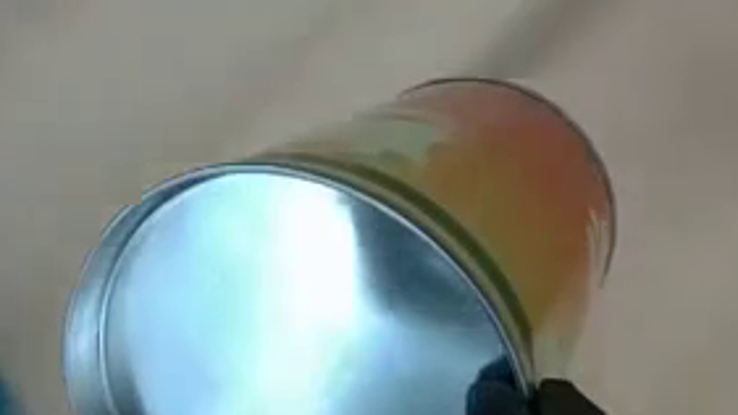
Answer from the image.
i need the depth for the surface at (248, 137)
Measure in centimetres. A rough figure will do. Say it as you would aloud. -> thirty-one centimetres
which of the surface at (292, 282) and the surface at (185, 45) does the camera see from farther away -> the surface at (185, 45)
For this image, is the camera closer to the surface at (705, 182) or not, when compared with the surface at (513, 298)? Return a boolean. -> false
Find the depth of the surface at (476, 74). Measure in centimetres. A rough figure will do. Say it as you would aloud. -> thirty-one centimetres
Would you say the surface at (734, 124) sits under 20 centimetres away from the camera? Return a boolean. -> false
